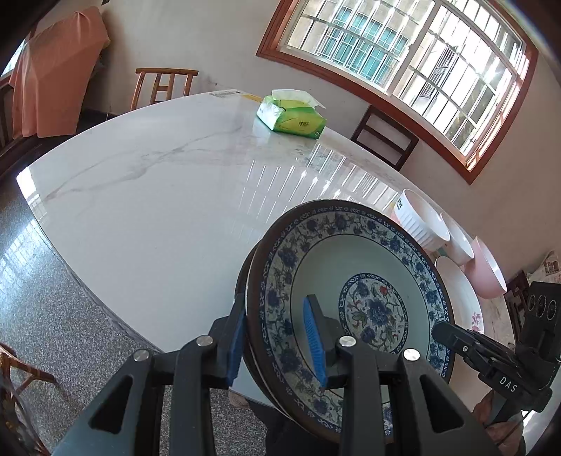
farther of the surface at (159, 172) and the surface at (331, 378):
The surface at (159, 172).
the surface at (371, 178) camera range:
45 centimetres.
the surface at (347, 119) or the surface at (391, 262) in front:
The surface at (391, 262).
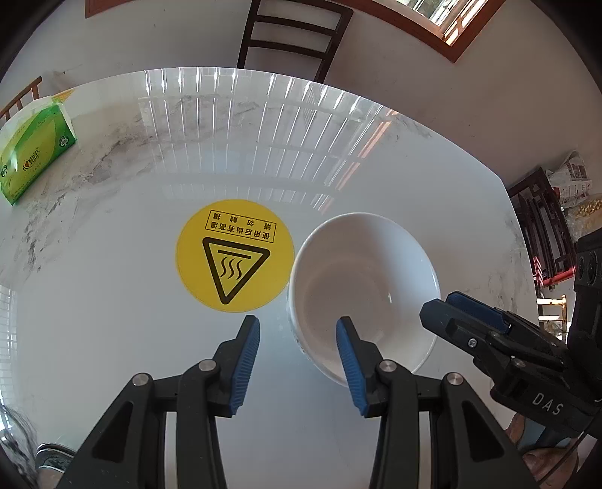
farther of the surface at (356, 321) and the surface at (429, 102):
The surface at (429, 102).
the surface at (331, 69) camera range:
68 centimetres.
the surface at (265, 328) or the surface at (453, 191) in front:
The surface at (265, 328).
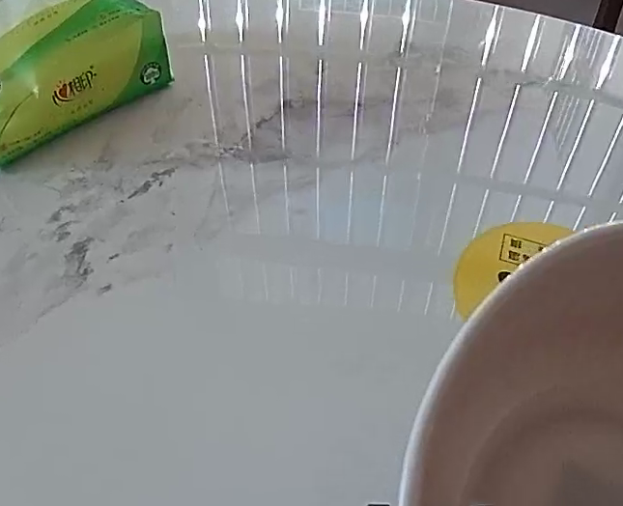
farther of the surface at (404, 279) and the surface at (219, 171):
The surface at (219, 171).
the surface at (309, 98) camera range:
37 centimetres.
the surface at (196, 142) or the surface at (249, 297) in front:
The surface at (249, 297).
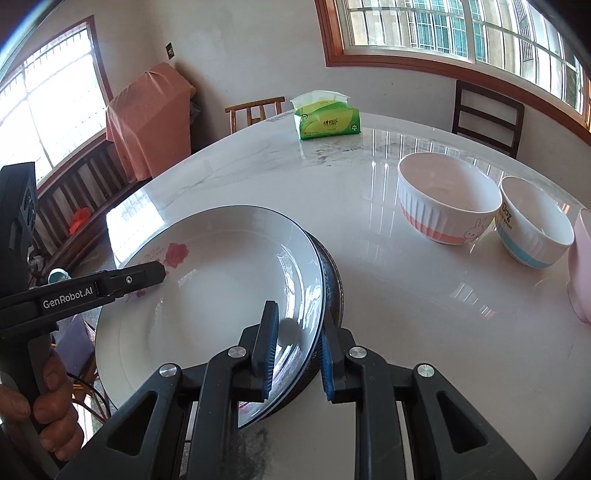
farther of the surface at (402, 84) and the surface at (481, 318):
The surface at (402, 84).
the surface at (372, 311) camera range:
17 centimetres.
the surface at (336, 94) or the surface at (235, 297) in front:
The surface at (235, 297).
